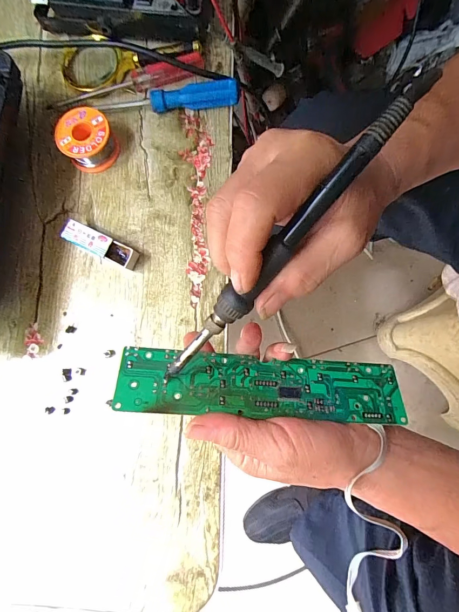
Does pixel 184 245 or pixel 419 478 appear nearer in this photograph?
pixel 419 478

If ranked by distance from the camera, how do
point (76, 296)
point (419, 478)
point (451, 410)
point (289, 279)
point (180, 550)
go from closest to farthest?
1. point (289, 279)
2. point (419, 478)
3. point (180, 550)
4. point (76, 296)
5. point (451, 410)

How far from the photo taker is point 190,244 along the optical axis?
0.327 metres

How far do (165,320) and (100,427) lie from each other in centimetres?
11.6

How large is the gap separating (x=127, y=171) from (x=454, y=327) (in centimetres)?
57.3

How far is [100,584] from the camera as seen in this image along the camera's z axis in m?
0.283

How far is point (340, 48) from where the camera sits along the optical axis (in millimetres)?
685

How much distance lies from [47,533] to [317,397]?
0.881 ft

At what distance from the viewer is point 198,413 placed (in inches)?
8.74

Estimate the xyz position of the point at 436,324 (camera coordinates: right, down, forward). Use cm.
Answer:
(38.3, 3.4, 61.0)

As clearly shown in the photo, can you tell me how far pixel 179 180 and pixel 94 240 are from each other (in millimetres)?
106

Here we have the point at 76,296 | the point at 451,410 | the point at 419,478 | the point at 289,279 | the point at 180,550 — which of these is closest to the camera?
the point at 289,279

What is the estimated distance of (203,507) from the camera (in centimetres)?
29.1

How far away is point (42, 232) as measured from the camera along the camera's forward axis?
1.116 feet

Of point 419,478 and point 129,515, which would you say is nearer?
point 419,478

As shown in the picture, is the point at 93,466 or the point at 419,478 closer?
the point at 419,478

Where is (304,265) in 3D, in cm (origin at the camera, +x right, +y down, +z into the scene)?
(4.2, -2.3, 18.6)

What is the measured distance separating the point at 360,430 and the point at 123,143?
35.2 centimetres

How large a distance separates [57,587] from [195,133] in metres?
0.446

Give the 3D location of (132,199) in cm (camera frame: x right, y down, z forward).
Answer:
(-10.1, -10.9, 33.9)

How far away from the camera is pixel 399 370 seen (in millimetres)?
752

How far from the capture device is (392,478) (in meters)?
0.223

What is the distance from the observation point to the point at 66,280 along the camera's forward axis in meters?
0.330
